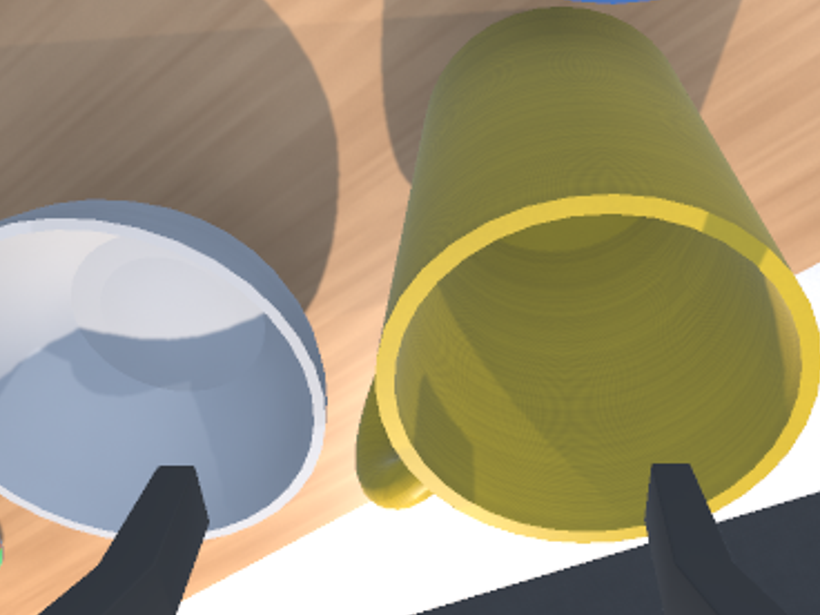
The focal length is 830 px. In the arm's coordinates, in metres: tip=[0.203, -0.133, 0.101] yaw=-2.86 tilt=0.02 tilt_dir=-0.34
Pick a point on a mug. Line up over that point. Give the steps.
Mug: at (578, 304)
Going straight down, the gripper lands at: (455, 181)
Gap right in the image ~ 0.032 m
Gap up in the image ~ -0.021 m
Image right, in the arm's axes = (cos(yaw), sin(yaw)) = (cos(-2.86), sin(-2.86)) = (-0.961, -0.278)
Image up, in the arm's axes = (-sin(yaw), cos(yaw)) = (0.278, -0.961)
Move = gap right * image right + gap up * image up = 0.032 * (-0.961, -0.278) + (-0.021) * (0.278, -0.961) = (-0.037, 0.011) m
New position = tip + move = (0.203, -0.133) + (-0.037, 0.011) = (0.166, -0.122) m
Distance to move = sqrt((-0.037)**2 + 0.011**2) = 0.039 m
Already lined up (within 0.02 m)? 0.039 >= 0.02, so no
